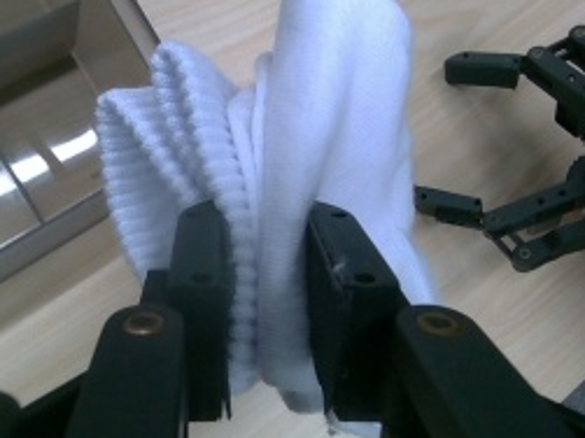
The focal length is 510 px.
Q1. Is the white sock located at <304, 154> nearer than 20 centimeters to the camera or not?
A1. yes

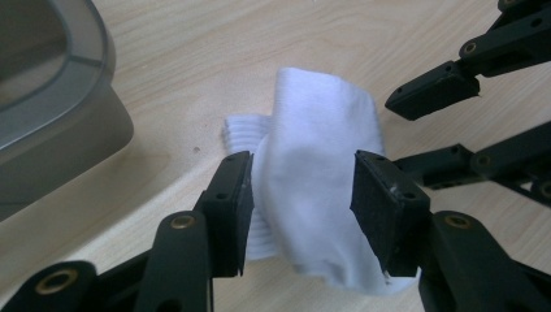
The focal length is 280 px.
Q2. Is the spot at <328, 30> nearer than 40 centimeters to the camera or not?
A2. yes

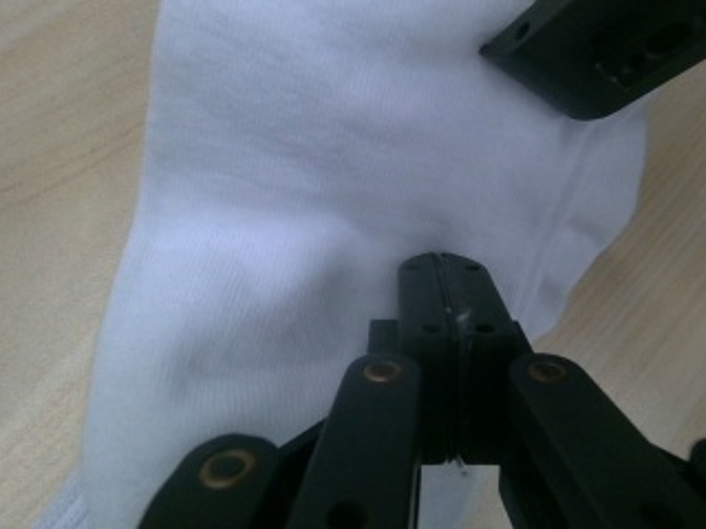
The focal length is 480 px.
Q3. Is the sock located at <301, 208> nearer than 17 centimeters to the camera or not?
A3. yes

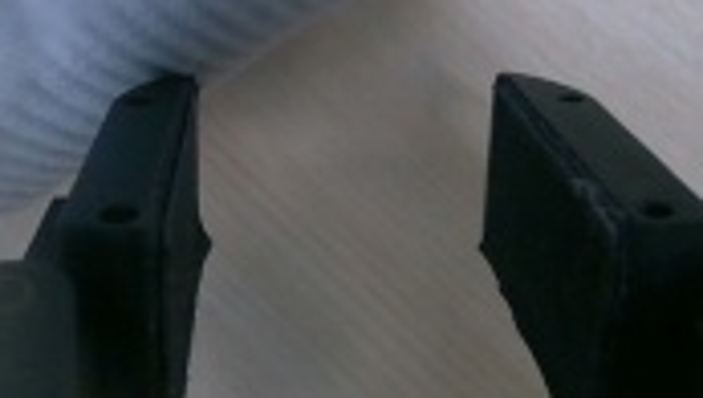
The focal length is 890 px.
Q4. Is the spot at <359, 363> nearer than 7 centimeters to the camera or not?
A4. no

